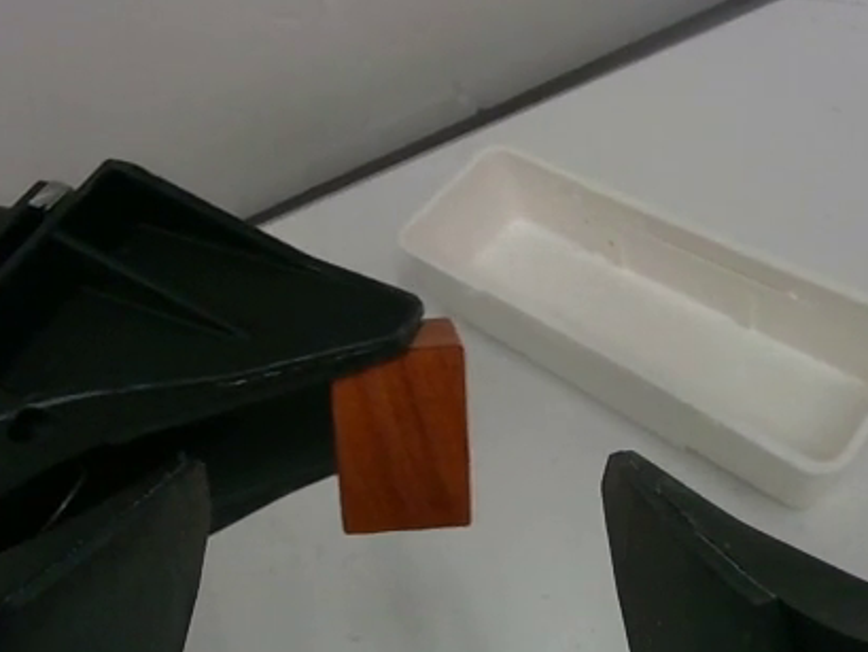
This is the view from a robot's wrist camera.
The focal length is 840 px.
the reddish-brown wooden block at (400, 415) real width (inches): 1.1
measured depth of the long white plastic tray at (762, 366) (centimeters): 45.4
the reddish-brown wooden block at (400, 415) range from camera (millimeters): 185
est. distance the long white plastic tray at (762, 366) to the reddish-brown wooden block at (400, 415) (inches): 12.9
